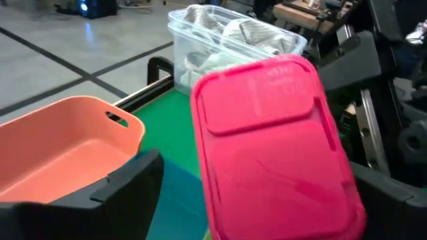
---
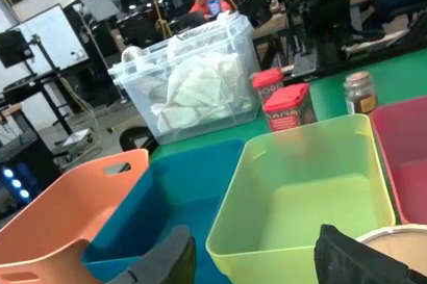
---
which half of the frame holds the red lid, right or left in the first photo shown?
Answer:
right
